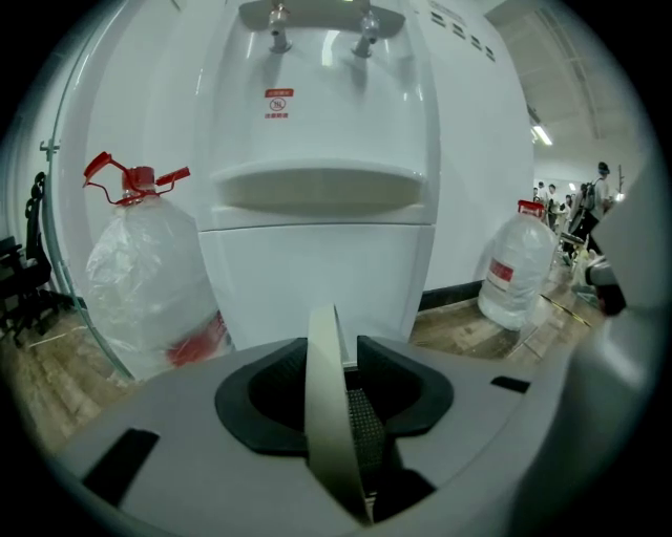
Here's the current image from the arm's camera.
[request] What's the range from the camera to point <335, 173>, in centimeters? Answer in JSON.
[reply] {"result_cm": 12.1}
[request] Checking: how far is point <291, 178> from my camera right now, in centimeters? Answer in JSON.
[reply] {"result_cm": 12.2}
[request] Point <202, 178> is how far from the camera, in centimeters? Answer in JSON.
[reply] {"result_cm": 12.4}
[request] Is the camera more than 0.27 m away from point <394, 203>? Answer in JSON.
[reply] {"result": false}
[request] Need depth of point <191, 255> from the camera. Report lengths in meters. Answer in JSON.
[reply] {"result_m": 0.179}
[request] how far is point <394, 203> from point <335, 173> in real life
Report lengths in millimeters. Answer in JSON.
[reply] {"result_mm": 75}
